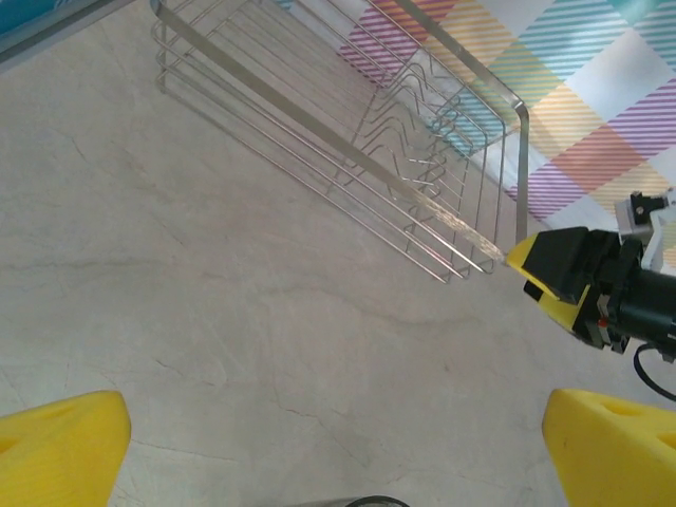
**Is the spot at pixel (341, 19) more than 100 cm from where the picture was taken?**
no

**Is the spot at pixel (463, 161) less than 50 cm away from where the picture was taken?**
no

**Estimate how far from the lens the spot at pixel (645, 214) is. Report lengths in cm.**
34.7

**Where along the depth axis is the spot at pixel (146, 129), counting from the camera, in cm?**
38.1

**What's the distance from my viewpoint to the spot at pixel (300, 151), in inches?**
18.6

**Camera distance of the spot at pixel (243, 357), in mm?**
337

